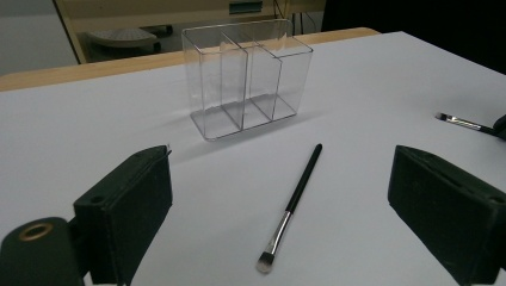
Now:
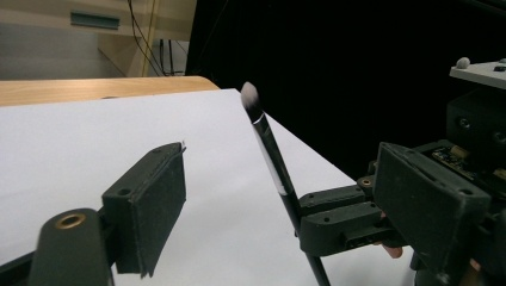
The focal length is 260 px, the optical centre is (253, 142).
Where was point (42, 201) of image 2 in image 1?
[316, 94]
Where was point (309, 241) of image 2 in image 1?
moved
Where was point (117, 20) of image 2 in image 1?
[261, 3]
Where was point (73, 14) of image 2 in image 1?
[231, 5]
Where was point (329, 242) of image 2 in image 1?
moved
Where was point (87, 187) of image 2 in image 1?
[334, 89]
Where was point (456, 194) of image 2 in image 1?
on the gripper
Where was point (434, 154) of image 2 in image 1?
moved
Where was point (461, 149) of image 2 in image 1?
moved
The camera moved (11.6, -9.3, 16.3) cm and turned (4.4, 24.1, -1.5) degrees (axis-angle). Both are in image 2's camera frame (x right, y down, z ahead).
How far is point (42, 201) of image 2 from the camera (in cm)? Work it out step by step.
Same point in image 1: (316, 94)
Lens distortion: small
With the camera's turn undone = (316, 94) rotated by (-4.4, -24.1, 1.5) degrees = (206, 115)
Disparity in x = 206 - 42 = 164 px
Pixels from centre = 206 - 253 = -47 px
Depth = (focal length * move right - pixels from centre * move ahead) / disparity = (260 * 11.6 - (-47) * 16.3) / 164 = (3016 - (-766.1)) / 164 = 3782.1 / 164 = 23.1 cm
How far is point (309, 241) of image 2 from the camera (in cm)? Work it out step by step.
Same point in image 1: it moved, so can't triangulate
Depth by eye ≈ 12.7 cm
